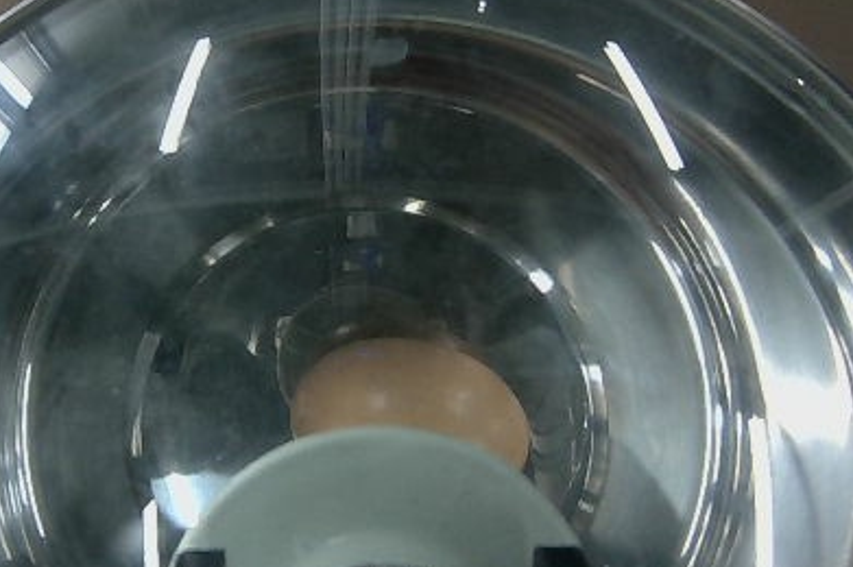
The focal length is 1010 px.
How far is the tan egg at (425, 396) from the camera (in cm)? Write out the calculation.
Physical size ≈ 5.8 cm
Edge pixels: (302, 379), (522, 411)
Size in the image = √((522 - 302)² + (411 - 379)²) = 222 px
Depth = focal length × physical size / size in the image = 1010 × 5.8 / 222 = 26.4 cm
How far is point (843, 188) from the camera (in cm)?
18.9
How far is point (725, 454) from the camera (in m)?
0.236
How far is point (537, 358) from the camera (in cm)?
26.1
